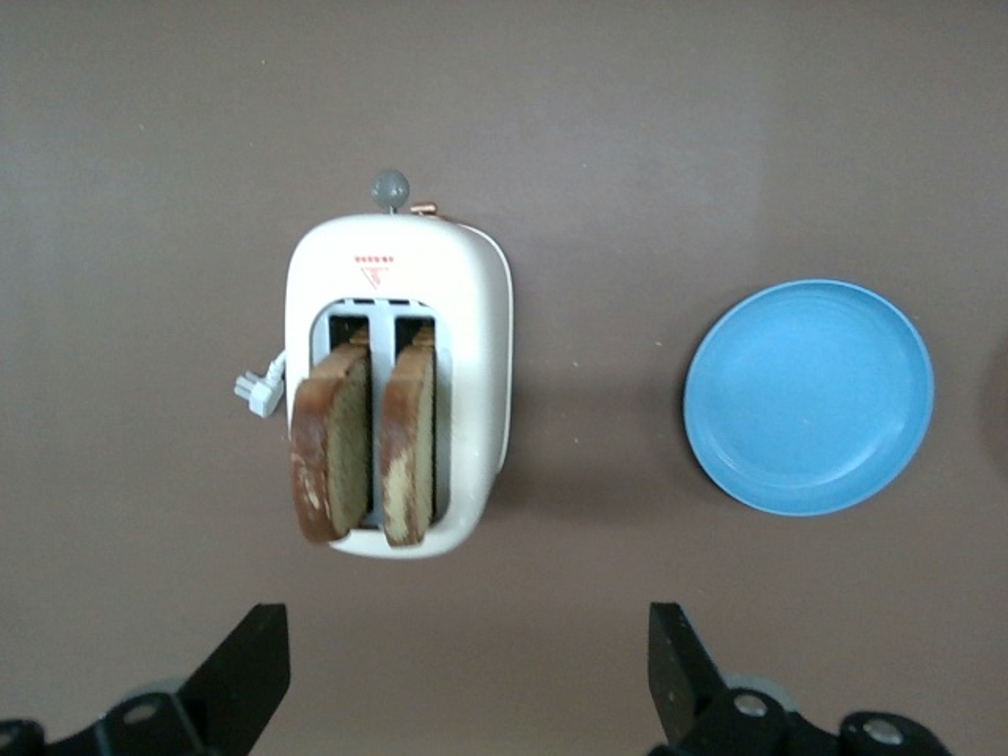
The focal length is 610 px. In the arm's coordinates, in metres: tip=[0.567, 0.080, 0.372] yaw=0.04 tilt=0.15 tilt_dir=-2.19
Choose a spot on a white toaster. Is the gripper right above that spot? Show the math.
White toaster: at (474, 315)
Spot straight below the gripper: (537, 365)
Gap right in the image ≈ -0.031 m
Gap up in the image ≈ 0.058 m
Image right, in the arm's axes = (cos(yaw), sin(yaw)) = (cos(0.04), sin(0.04)) = (0.999, 0.040)
Image up, in the arm's axes = (-sin(yaw), cos(yaw)) = (-0.040, 0.999)
Move = gap right * image right + gap up * image up = -0.031 * (0.999, 0.040) + 0.058 * (-0.040, 0.999) = (-0.033, 0.057) m
Goal = tip + move = (0.567, 0.080) + (-0.033, 0.057) = (0.534, 0.137) m
Length of the move = sqrt((-0.033)^2 + 0.057^2) = 0.066 m
Lined up (within 0.02 m)? 0.066 >= 0.02, so no
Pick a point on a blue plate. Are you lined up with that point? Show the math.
Blue plate: at (807, 399)
Spot straight below the gripper: (537, 365)
Gap right in the image ≈ 0.227 m
Gap up in the image ≈ -0.030 m
Image right, in the arm's axes = (cos(yaw), sin(yaw)) = (cos(0.04), sin(0.04)) = (0.999, 0.040)
Image up, in the arm's axes = (-sin(yaw), cos(yaw)) = (-0.040, 0.999)
Move = gap right * image right + gap up * image up = 0.227 * (0.999, 0.040) + (-0.030) * (-0.040, 0.999) = (0.228, -0.021) m
Goal = tip + move = (0.567, 0.080) + (0.228, -0.021) = (0.795, 0.059) m
Length of the move = sqrt(0.228^2 + (-0.021)^2) = 0.229 m
Lined up (within 0.02 m)? 0.229 >= 0.02, so no
